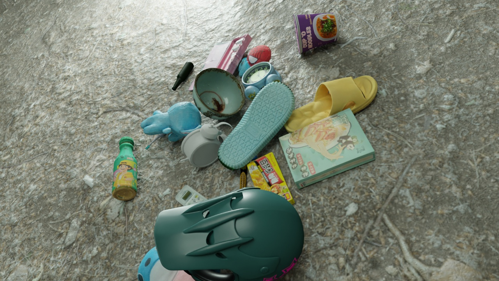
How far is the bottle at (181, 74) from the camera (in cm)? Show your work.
Edges: (191, 62), (173, 90)
Real size ≈ 11.8 cm
Size in pixels = √((191 - 173)² + (90 - 62)²) = 33 px
Focal length ≈ 360 px
Depth = focal length × real size / size in pixels = 360 × 11.8 / 33 = 128.7 cm
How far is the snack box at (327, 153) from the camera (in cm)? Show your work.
Edges: (287, 163), (364, 133)
Real size ≈ 20.1 cm
Size in pixels = √((364 - 287)² + (163 - 133)²) = 83 px
Depth = focal length × real size / size in pixels = 360 × 20.1 / 83 = 87.2 cm
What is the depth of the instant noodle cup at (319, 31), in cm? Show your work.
Edges: (295, 32), (338, 32)
Real size ≈ 13.0 cm
Size in pixels = 338 - 295 = 43 px
Depth = focal length × real size / size in pixels = 360 × 13.0 / 43 = 108.8 cm
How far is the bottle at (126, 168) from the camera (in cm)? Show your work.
Edges: (126, 136), (124, 200)
Real size ≈ 19.3 cm
Size in pixels = √((126 - 124)² + (200 - 136)²) = 64 px
Depth = focal length × real size / size in pixels = 360 × 19.3 / 64 = 108.6 cm
